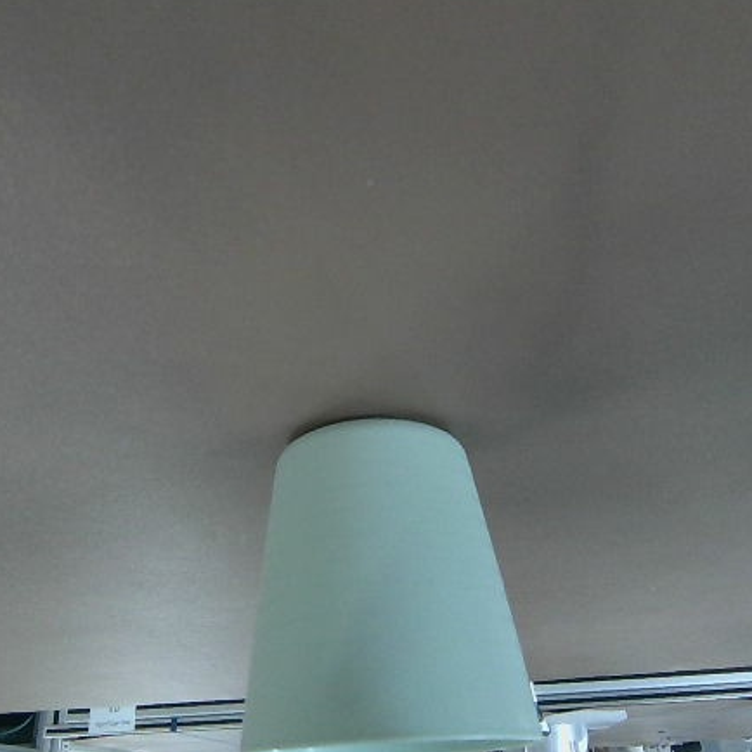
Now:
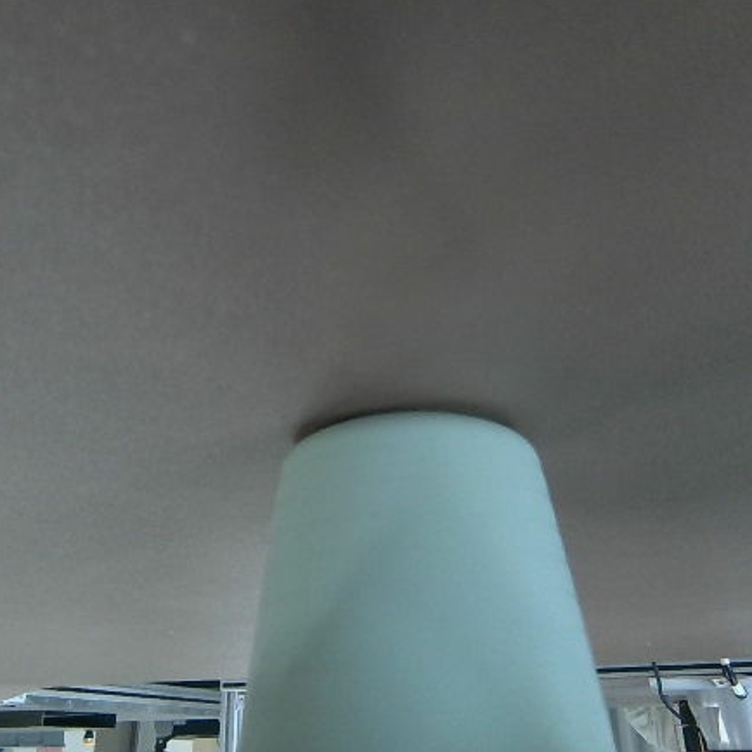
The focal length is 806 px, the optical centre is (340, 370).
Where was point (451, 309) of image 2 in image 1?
[441, 342]
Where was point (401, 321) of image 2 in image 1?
[406, 347]
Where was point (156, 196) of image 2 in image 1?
[295, 252]
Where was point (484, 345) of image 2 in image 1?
[452, 369]
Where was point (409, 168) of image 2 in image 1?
[452, 252]
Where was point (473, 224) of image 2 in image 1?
[476, 288]
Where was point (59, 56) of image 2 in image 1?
[287, 170]
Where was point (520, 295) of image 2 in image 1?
[487, 336]
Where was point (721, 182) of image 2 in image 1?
[618, 279]
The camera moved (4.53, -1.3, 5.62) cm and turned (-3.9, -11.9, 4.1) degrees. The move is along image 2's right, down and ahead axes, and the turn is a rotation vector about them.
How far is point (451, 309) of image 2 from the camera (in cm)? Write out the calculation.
In image 1: (441, 342)
Lens distortion: small
Without the rotation = (441, 342) rotated by (3.9, 11.9, -4.1) degrees = (615, 270)
Shift in x = 615 - 451 = 164 px
Pixels from centre = 615 - 340 = 275 px
Depth = (focal length * move right - pixels from centre * move ahead) / shift = (806 * 4.53 - 275 * 5.62) / 164 = (3651.18 - 1545.5) / 164 = 2105.68 / 164 = 12.8 cm
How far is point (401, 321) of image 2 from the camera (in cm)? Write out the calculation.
In image 1: (406, 347)
Lens distortion: small
Without the rotation = (406, 347) rotated by (3.9, 11.9, -4.1) degrees = (577, 279)
Shift in x = 577 - 401 = 176 px
Pixels from centre = 577 - 340 = 237 px
Depth = (focal length * move right - pixels from centre * move ahead) / shift = (806 * 4.53 - 237 * 5.62) / 176 = (3651.18 - 1331.94) / 176 = 2319.24 / 176 = 13.2 cm
